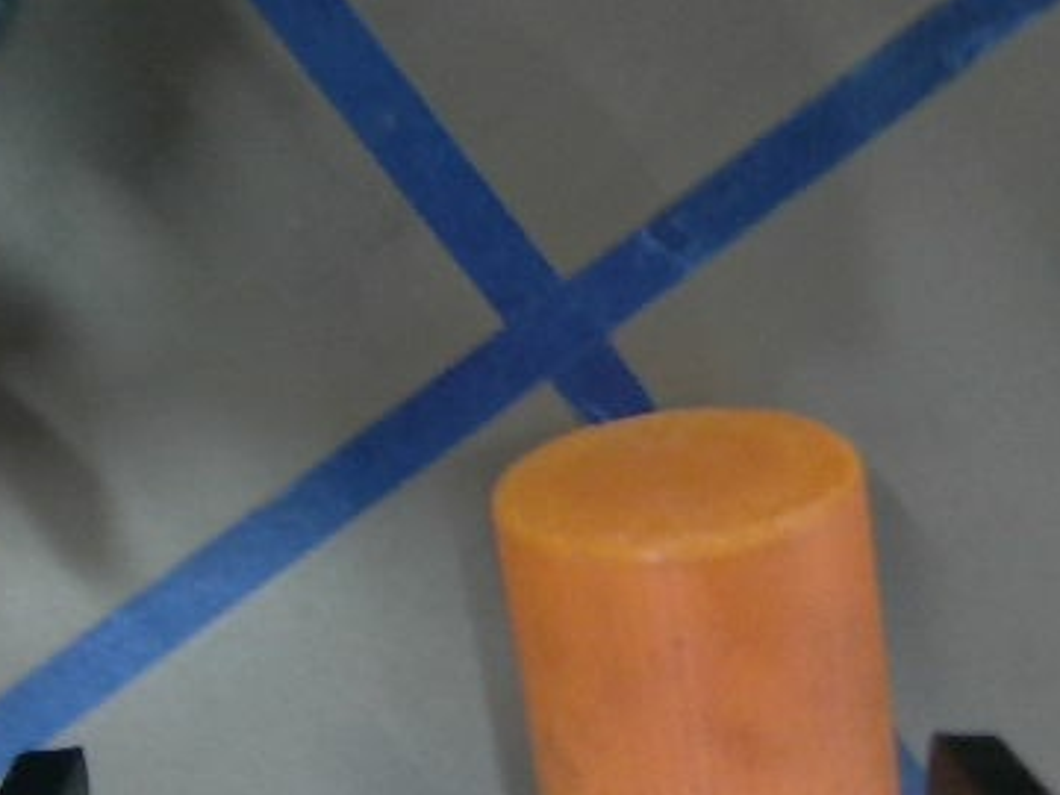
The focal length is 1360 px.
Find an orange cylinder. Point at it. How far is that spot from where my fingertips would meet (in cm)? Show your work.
Where the fingertips would meet: pixel (496, 774), depth: about 16.0 cm
Orange cylinder: pixel (687, 552), depth: about 15.5 cm
Forward = object depth - fingertip depth = 15.5 - 16.0 = -0.5 cm
Right of the fingertips: about 2.1 cm
Down from the fingertips: about -2.7 cm
Distance = sqrt(forward^2 + right^2 + down^2) = sqrt((-0.5)^2 + 2.1^2 + (-2.7)^2) = 3.5 cm
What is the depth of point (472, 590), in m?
0.196
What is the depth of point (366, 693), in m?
0.198
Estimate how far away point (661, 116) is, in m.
0.185
